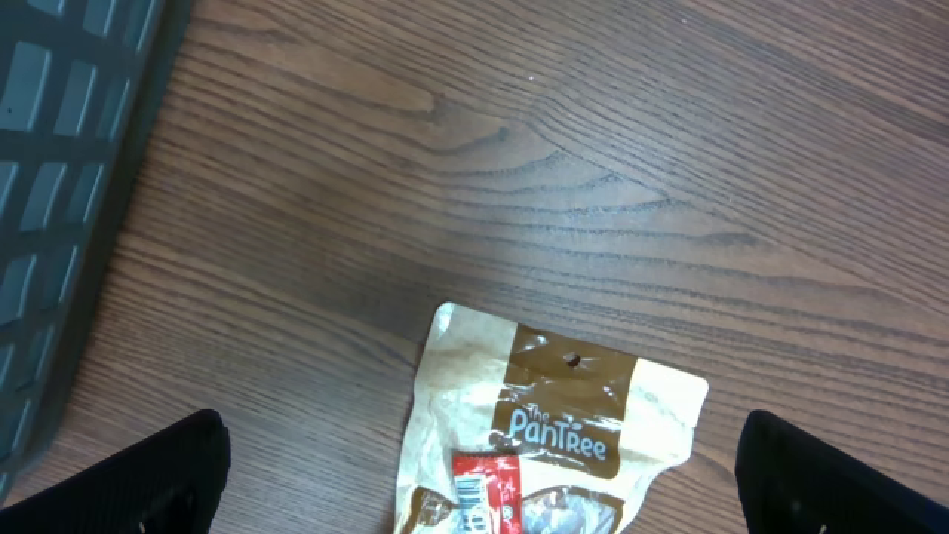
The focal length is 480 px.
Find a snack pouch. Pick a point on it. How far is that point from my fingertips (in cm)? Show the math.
Where the fingertips would meet: pixel (471, 438), depth ≈ 9.5 cm
Snack pouch: pixel (568, 414), depth ≈ 25.1 cm
Ahead = object depth - fingertip depth = 25.1 - 9.5 = 15.6 cm
Right of the fingertips ≈ 4.9 cm
Down from the fingertips ≈ 4.3 cm
Total distance = sqrt(ahead^2 + right^2 + down^2) = sqrt(15.6^2 + 4.9^2 + 4.3^2) = 16.9 cm
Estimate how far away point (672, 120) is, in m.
0.247
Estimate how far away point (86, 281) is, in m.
0.221
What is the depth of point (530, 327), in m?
0.261
